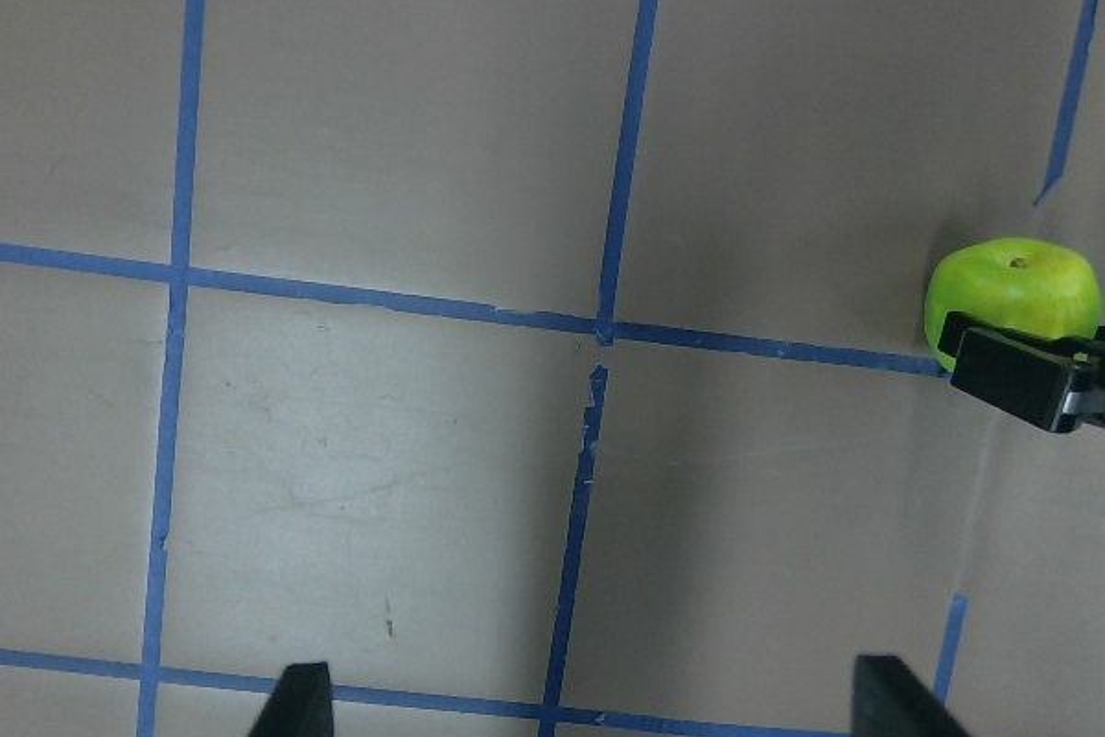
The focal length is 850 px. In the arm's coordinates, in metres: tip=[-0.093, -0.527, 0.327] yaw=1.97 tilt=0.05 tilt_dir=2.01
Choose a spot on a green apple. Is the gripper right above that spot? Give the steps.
Green apple: pixel (1024, 284)
Spot straight below the gripper: (520, 406)
Gap right in the picture: about 0.250 m
Gap up in the picture: about 0.064 m
Picture right, in the arm's axes = (cos(yaw), sin(yaw)) = (cos(1.97), sin(1.97)) = (-0.389, 0.921)
Picture up, in the arm's axes = (-sin(yaw), cos(yaw)) = (-0.921, -0.389)
Move = gap right * picture right + gap up * picture up = 0.250 * (-0.389, 0.921) + 0.064 * (-0.921, -0.389) = (-0.156, 0.205) m
New position = tip + move = (-0.093, -0.527) + (-0.156, 0.205) = (-0.249, -0.322) m
Distance to move = sqrt((-0.156)^2 + 0.205^2) = 0.258 m
Lined up (within 0.02 m)? 0.258 >= 0.02, so no
